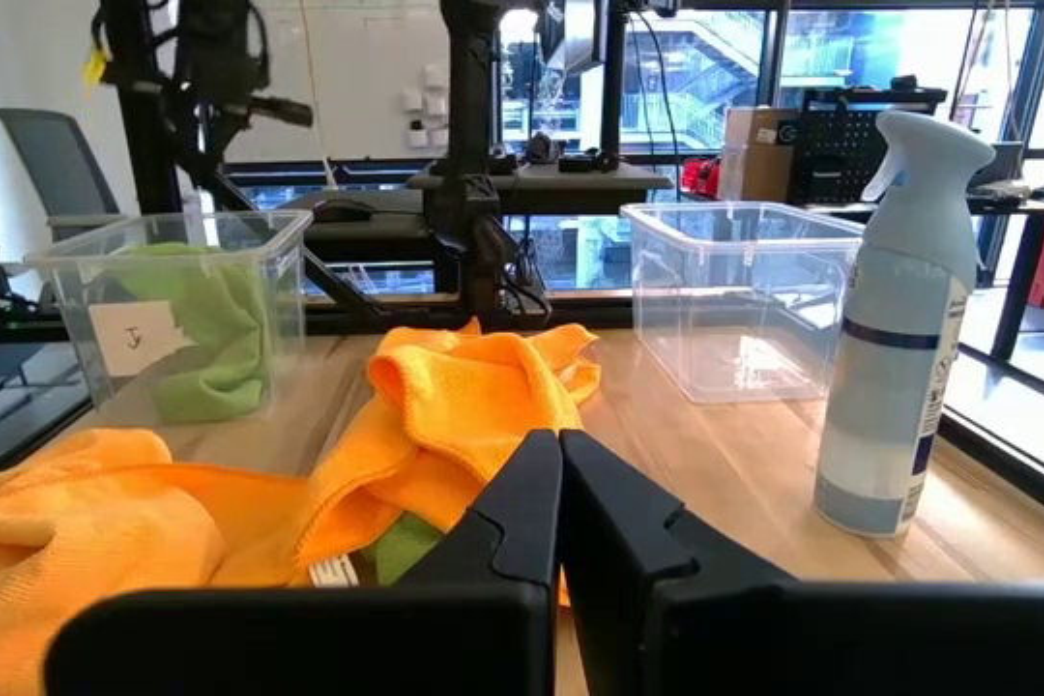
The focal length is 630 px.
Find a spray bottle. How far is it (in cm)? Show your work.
Position in the image: (911, 279)
Edges: (868, 533), (938, 120)
Apparent span = sqrt((938 - 868)^2 + (533 - 120)^2) = 419 px
Actual span ≈ 23.8 cm
Depth = focal length * actual span / apparent span = 630 * 23.8 / 419 = 35.8 cm
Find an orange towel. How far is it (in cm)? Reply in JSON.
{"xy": [99, 522], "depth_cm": 29.7}
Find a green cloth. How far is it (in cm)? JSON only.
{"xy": [211, 387], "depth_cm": 53.0}
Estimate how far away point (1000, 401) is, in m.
2.65
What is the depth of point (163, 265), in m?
0.47
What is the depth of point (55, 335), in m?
0.75
